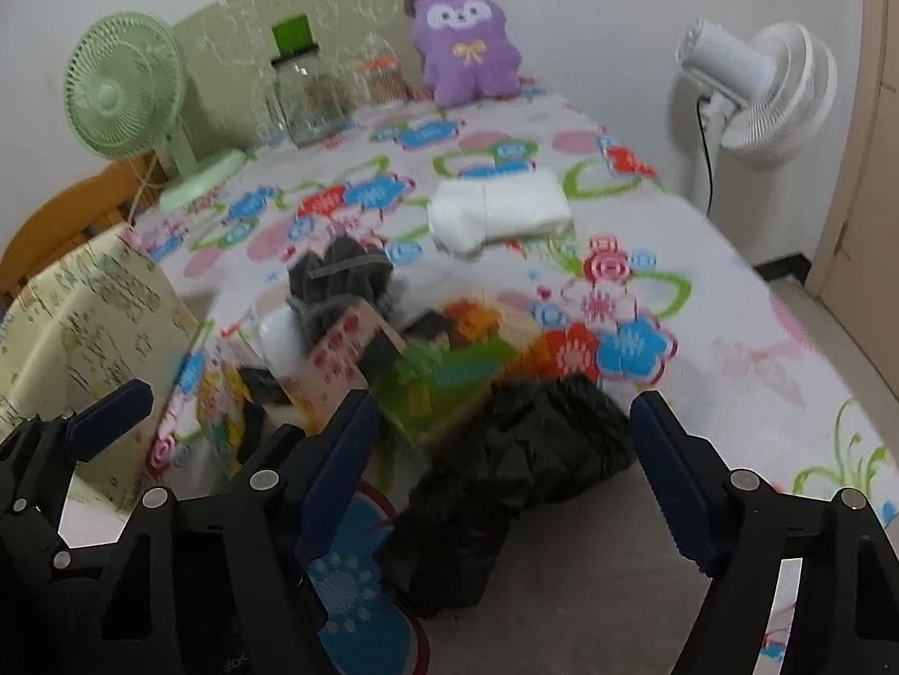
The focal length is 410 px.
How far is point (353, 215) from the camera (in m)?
0.32
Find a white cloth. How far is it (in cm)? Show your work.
Location: (471, 213)
Endpoints: (428, 225), (563, 191)
Apparent size = sqrt((563 - 428)^2 + (225 - 191)^2) = 139 px
Actual size: about 8.9 cm
Depth = focal length * actual size / apparent size = 410 * 8.9 / 139 = 26.3 cm
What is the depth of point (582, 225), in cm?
26.4
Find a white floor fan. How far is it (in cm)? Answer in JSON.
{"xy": [771, 86], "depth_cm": 49.0}
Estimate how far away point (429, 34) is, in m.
0.49
